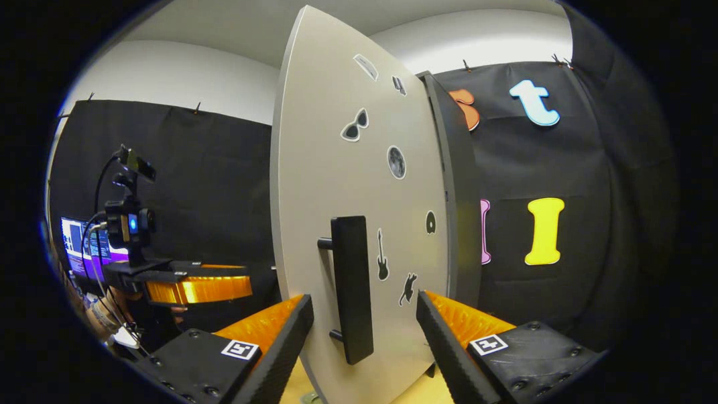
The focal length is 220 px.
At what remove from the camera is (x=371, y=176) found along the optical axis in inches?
7.84

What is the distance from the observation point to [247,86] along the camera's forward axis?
1550mm

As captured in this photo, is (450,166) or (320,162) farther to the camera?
(450,166)

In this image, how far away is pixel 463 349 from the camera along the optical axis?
0.064m

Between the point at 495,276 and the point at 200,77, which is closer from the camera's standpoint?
the point at 495,276

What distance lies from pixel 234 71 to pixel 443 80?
194.2 cm

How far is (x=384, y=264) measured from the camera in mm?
200

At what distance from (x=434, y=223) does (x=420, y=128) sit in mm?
171

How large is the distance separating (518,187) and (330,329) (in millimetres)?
818

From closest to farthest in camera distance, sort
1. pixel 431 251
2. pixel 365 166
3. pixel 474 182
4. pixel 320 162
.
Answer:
pixel 320 162, pixel 365 166, pixel 431 251, pixel 474 182

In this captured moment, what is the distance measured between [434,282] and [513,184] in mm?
626

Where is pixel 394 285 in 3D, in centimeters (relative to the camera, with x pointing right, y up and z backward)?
(3.7, -10.0, -21.0)

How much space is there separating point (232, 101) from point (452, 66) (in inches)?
68.31

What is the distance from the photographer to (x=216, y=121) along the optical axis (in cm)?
123.8

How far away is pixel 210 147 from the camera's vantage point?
1.192 m

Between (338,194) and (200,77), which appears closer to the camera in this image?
(338,194)

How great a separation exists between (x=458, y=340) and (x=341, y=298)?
0.083m

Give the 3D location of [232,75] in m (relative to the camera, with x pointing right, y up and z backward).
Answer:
(-1.229, 1.385, -1.471)

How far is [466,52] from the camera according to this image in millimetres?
769

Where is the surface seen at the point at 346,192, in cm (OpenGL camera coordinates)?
(-1.0, 0.8, -17.2)

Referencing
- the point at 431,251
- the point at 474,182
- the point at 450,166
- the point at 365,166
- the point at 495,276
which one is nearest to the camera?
the point at 365,166

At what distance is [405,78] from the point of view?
0.317m

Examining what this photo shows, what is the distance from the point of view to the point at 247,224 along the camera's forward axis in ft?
3.927
